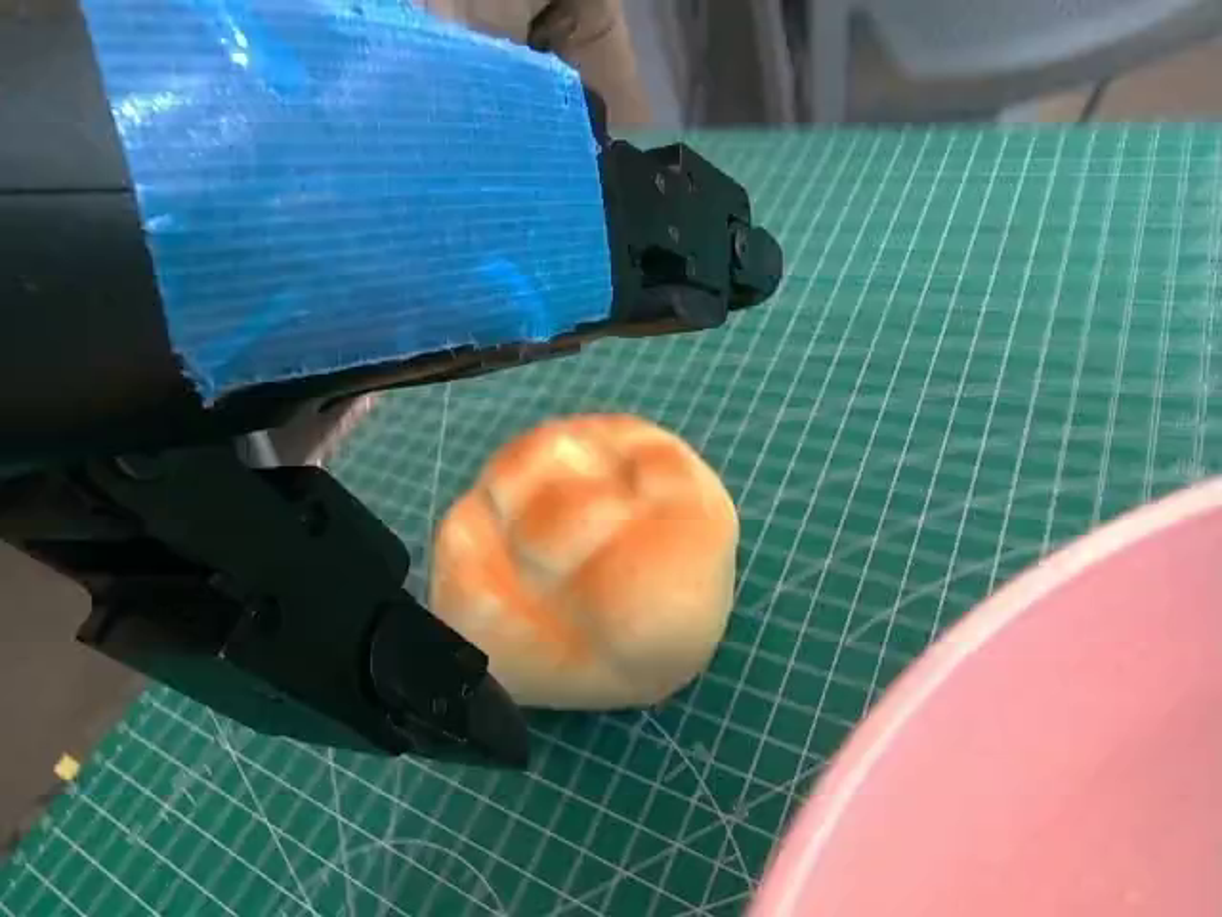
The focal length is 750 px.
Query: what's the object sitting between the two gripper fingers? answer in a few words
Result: a round bread roll
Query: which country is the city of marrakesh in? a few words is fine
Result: morocco
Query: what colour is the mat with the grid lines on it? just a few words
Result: green with white lines
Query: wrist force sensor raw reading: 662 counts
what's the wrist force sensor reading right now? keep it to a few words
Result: 662 counts
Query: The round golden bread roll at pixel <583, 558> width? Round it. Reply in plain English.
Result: It measures about 0.08 meters.
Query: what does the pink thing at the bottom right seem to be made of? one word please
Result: plastic
